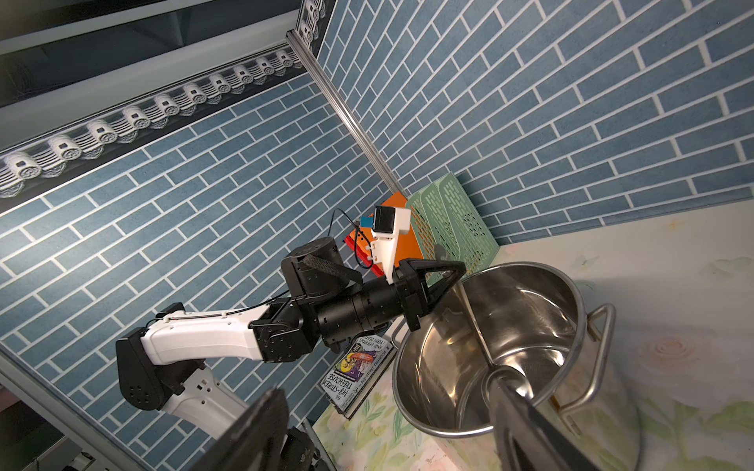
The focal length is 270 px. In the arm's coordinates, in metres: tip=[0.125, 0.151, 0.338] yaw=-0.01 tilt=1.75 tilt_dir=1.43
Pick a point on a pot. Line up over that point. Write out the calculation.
Pot: pixel (517, 314)
Spot straight below the gripper: below the picture
Error right in the picture ≈ 0.100 m
Error up in the picture ≈ 0.340 m
Picture right, in the arm's axes = (cos(yaw), sin(yaw)) = (cos(-0.01), sin(-0.01)) = (1.000, -0.010)
Picture up, in the arm's axes = (-sin(yaw), cos(yaw)) = (0.010, 1.000)
Move = error right * picture right + error up * picture up = 0.100 * (1.000, -0.010) + 0.340 * (0.010, 1.000) = (0.103, 0.339) m
Goal = tip + move = (0.125, 0.151) + (0.103, 0.339) = (0.228, 0.490) m
Length of the move = sqrt(0.103^2 + 0.339^2) = 0.354 m
Lined up before the move (within 0.02 m)? 0.354 >= 0.02, so no
